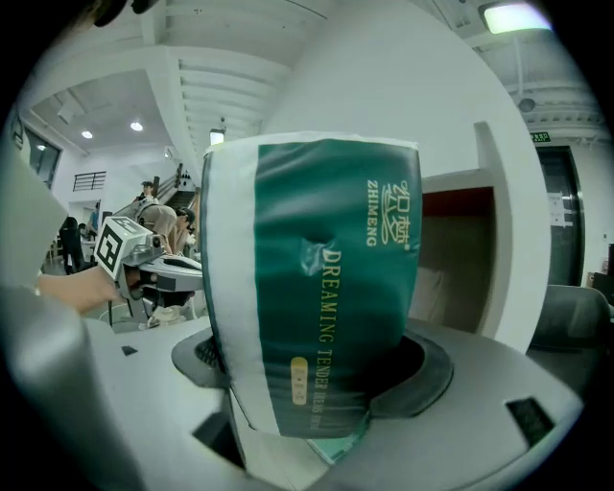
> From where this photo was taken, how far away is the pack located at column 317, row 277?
2.4 inches
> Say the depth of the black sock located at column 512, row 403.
I can't spot any black sock.
